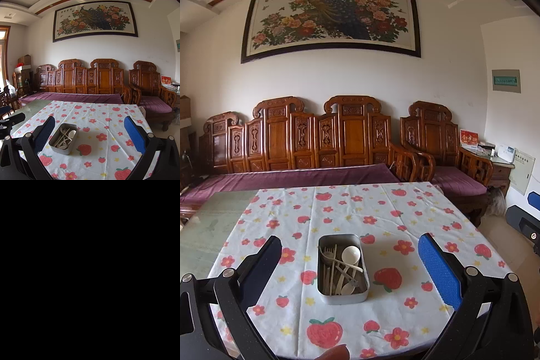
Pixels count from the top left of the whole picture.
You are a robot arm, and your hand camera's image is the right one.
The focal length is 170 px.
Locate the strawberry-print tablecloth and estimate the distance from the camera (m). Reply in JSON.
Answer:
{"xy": [350, 210], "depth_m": 0.713}

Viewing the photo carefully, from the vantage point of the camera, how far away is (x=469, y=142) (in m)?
1.64

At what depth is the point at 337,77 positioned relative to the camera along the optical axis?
1.37m

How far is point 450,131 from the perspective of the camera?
1612 mm

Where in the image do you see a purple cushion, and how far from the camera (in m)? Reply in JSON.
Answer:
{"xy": [295, 177], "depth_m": 1.283}

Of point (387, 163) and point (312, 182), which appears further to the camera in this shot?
point (387, 163)

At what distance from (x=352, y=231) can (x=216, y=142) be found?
1756mm

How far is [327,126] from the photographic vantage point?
1.46 meters

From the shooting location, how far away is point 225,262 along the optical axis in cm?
38.0

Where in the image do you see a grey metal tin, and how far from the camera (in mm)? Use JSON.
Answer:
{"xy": [342, 294], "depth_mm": 338}

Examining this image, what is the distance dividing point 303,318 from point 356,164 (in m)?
1.36

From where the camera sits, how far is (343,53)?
1274mm

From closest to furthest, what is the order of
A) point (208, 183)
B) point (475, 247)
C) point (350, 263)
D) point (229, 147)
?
point (350, 263)
point (475, 247)
point (208, 183)
point (229, 147)

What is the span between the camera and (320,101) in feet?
4.68

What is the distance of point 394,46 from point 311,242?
1763 millimetres

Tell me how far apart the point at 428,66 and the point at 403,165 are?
3.841 feet

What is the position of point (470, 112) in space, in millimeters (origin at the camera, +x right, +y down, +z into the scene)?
(1340, -829, 1627)

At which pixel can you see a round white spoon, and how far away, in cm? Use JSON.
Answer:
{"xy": [351, 253], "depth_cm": 46.5}

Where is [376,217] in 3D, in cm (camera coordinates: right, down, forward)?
(6.6, 14.9, 67.3)

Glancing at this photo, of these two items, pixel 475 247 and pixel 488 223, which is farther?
pixel 488 223

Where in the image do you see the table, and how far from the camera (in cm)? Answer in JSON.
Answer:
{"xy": [211, 221], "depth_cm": 55.0}

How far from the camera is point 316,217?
0.66m
